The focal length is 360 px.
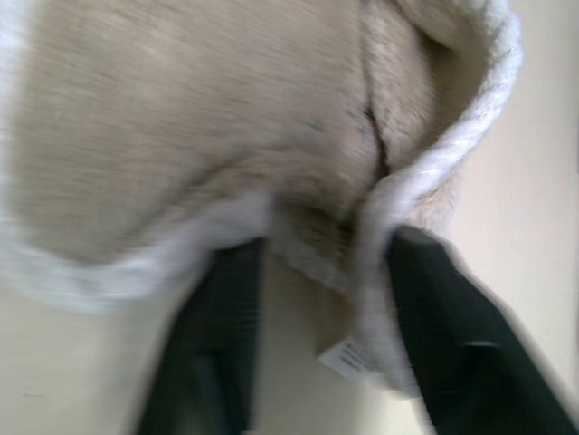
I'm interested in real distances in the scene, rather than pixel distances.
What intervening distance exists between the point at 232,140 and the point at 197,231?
2.2cm

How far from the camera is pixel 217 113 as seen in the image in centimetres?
7.5

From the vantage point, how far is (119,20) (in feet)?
0.223

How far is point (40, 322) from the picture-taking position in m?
0.072

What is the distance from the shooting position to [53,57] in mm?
64

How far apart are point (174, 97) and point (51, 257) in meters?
0.040

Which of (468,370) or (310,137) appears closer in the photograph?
(468,370)

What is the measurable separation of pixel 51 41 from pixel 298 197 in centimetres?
6.0

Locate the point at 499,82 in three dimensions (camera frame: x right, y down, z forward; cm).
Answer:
(6.0, -3.8, 10.0)

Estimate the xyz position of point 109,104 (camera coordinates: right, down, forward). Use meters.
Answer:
(-0.034, -0.021, 0.068)

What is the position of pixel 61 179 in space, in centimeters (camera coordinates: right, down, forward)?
(-4.2, -0.7, 6.6)

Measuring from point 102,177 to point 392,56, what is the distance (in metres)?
0.088

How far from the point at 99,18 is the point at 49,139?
2.5 centimetres

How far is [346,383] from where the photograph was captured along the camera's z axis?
0.126 meters

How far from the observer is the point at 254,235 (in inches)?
3.43

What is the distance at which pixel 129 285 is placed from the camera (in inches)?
2.80

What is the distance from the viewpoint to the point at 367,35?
0.103m

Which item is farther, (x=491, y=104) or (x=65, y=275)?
(x=491, y=104)

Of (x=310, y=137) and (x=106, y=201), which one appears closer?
(x=106, y=201)

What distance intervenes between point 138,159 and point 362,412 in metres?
0.119

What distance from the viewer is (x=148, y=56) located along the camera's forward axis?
0.231 ft
